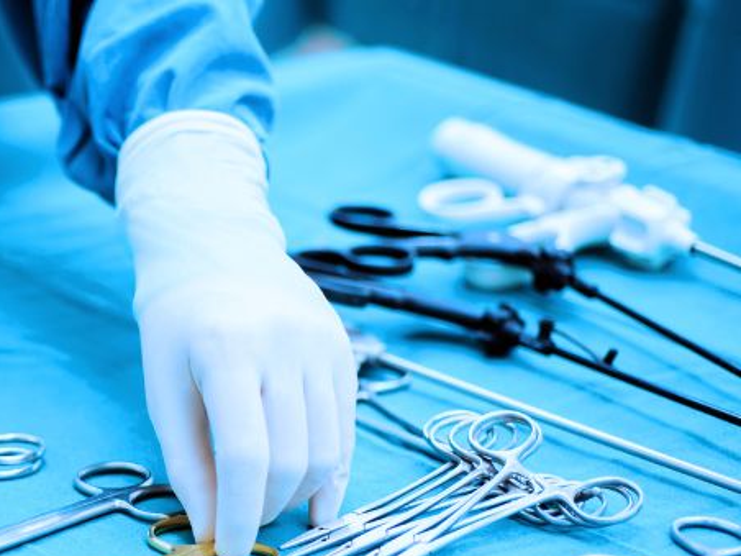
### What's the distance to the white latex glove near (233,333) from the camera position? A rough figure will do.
Estimated at 0.78 metres.

